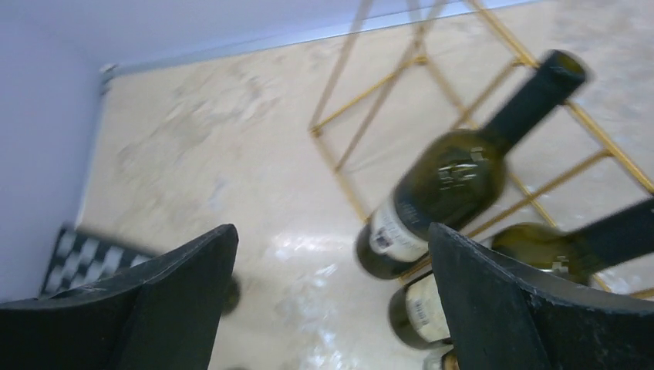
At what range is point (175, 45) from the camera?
669 millimetres

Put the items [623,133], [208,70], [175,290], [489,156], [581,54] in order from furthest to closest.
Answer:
[208,70] → [581,54] → [623,133] → [489,156] → [175,290]

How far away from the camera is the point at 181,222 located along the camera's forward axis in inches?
23.19

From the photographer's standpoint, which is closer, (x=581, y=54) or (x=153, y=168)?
(x=581, y=54)

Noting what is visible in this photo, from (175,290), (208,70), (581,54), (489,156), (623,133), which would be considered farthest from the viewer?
(208,70)

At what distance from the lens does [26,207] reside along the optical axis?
0.66 meters

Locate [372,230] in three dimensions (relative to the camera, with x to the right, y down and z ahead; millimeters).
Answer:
(43, 45, 366)

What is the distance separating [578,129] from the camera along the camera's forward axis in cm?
39.4

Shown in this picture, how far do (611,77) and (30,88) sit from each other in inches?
38.51

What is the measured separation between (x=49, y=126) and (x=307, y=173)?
59.3cm

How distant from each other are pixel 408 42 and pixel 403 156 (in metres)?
0.18

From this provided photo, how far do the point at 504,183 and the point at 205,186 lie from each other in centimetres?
48.3

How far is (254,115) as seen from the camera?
0.58 meters

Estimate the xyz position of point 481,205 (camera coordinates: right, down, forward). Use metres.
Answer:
(0.117, 0.012, 0.264)

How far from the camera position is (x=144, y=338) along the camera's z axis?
0.247 ft

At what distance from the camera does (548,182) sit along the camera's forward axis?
1.295 ft

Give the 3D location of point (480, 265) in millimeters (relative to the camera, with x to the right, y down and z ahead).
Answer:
(39, 20, 89)

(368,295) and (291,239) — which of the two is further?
(291,239)

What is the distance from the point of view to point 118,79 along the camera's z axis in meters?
0.74

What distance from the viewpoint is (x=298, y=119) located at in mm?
542

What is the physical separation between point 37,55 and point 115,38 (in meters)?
0.16

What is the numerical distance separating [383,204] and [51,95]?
762 mm
